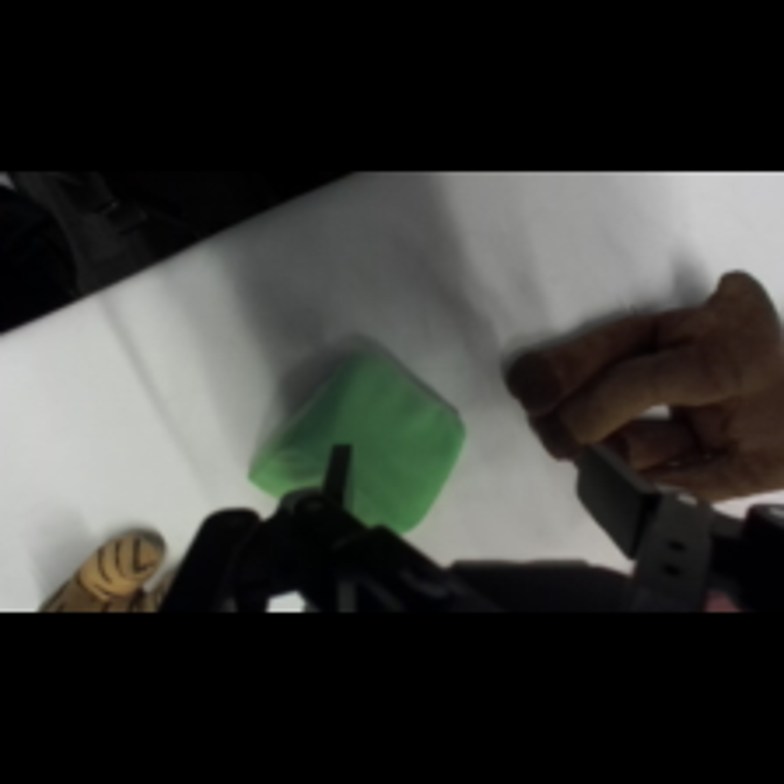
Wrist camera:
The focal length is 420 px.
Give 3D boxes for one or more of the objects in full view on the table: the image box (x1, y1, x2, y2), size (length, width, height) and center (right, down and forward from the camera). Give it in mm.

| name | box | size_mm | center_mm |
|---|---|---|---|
| green cube | [252, 354, 466, 536] | [96, 80, 47] | [-15, 33, 219] |

